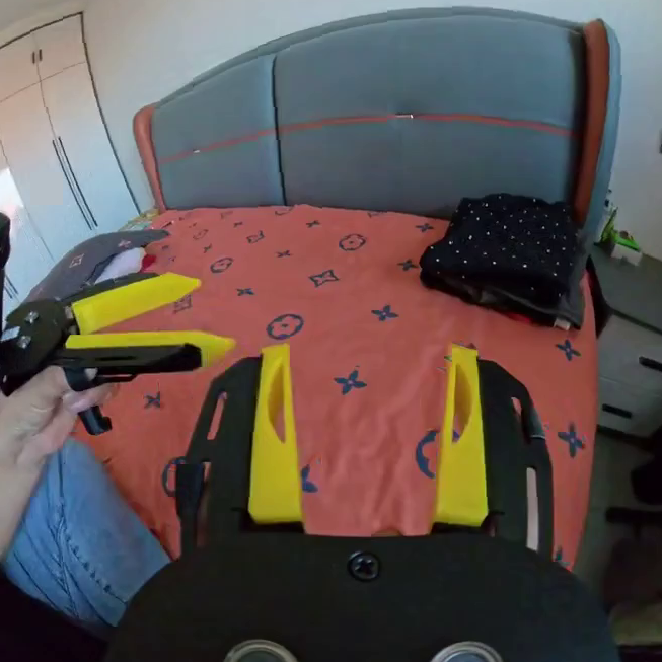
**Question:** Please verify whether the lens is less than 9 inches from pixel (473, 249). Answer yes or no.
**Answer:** no

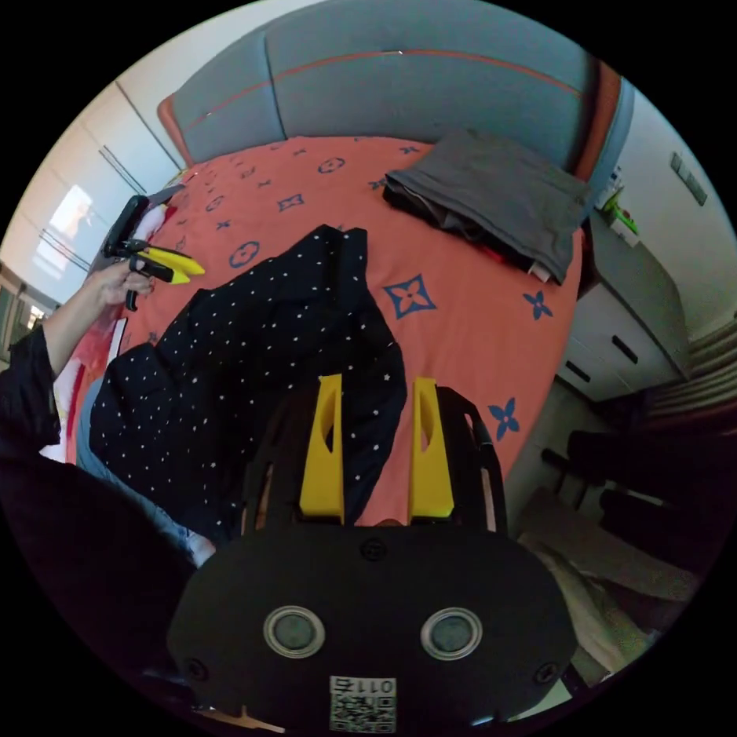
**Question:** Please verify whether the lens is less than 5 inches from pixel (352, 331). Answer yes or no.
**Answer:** no

